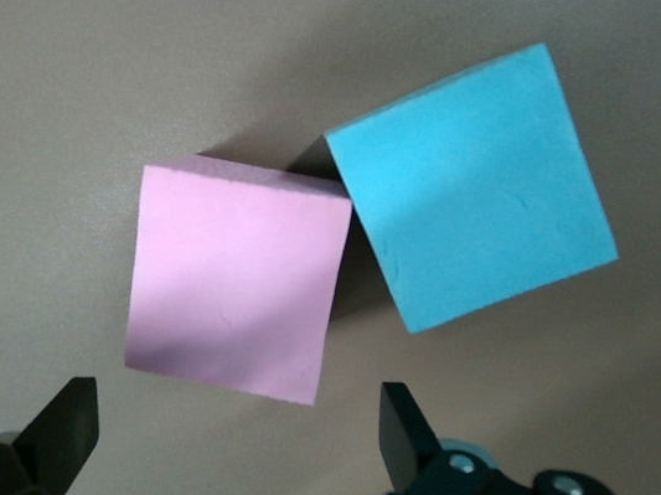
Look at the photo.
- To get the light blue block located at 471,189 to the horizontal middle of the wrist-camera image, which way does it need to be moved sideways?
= left
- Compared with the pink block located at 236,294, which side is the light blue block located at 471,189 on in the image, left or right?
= right
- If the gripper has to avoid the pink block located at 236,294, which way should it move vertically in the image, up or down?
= down
